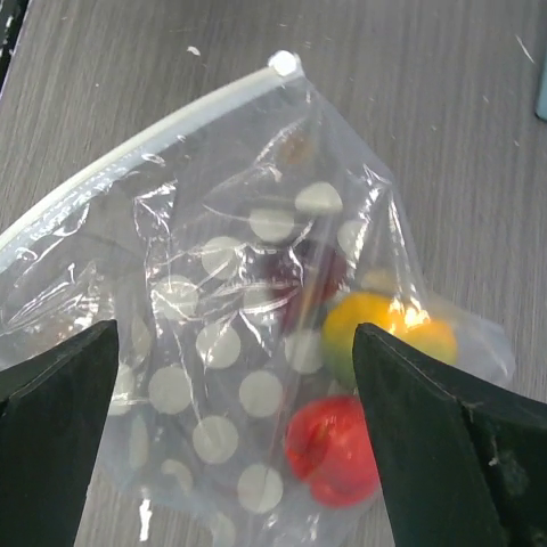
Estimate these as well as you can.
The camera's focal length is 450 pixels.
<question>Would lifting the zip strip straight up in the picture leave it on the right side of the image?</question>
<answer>no</answer>
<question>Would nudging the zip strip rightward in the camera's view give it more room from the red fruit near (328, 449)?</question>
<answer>no</answer>
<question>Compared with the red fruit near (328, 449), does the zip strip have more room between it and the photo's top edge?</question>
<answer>no</answer>
